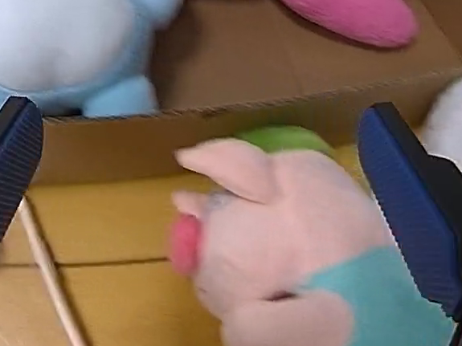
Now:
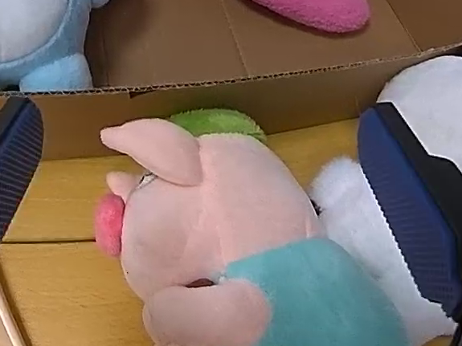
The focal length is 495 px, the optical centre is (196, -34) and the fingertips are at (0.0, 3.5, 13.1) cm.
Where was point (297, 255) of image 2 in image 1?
[376, 265]
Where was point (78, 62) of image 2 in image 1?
[143, 84]
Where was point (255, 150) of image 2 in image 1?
[325, 165]
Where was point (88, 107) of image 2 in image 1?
[159, 128]
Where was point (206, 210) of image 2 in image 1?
[286, 226]
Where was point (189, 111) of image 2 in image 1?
[258, 130]
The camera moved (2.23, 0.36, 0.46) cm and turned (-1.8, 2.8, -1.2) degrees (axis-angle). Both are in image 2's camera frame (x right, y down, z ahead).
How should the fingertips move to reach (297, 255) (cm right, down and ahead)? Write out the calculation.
In image 1: (376, 265)
Lens distortion: too large to triangulate
Depth ≈ 17.1 cm
Right of the camera ≈ 4.1 cm
Down from the camera ≈ 11.6 cm
Offset = (right, down, depth) - fingertips = (4.1, 11.6, 17.1) - (0.0, 3.5, 13.1) = (4.1, 8.1, 4.0) cm
Would the fingertips close on that exact spot? no
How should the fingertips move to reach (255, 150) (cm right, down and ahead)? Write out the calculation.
In image 1: (325, 165)
Lens distortion: too large to triangulate
Depth ≈ 22.0 cm
Right of the camera ≈ 2.8 cm
Down from the camera ≈ 8.6 cm
Offset = (right, down, depth) - fingertips = (2.8, 8.6, 22.0) - (0.0, 3.5, 13.1) = (2.8, 5.1, 8.9) cm
Would the fingertips close on that exact spot? no
